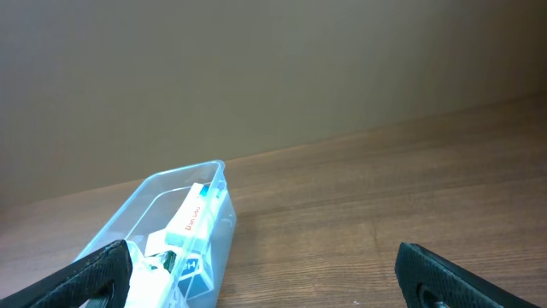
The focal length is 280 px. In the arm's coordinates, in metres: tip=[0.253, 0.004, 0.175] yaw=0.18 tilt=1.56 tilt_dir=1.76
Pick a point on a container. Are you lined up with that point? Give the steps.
Container: at (143, 216)
Going straight down, the gripper lands: below the image
Gap right in the image ≈ -0.229 m
Gap up in the image ≈ 0.253 m
Image right, in the arm's axes = (cos(yaw), sin(yaw)) = (cos(0.18), sin(0.18)) = (0.984, 0.179)
Image up, in the arm's axes = (-sin(yaw), cos(yaw)) = (-0.179, 0.984)
Move = gap right × image right + gap up × image up = -0.229 × (0.984, 0.179) + 0.253 × (-0.179, 0.984) = (-0.271, 0.208) m
Goal = tip + move = (0.253, 0.004) + (-0.271, 0.208) = (-0.018, 0.212) m
Distance to move = √((-0.271)² + 0.208²) = 0.342 m
Lined up (within 0.02 m)? 0.342 ≥ 0.02, so no
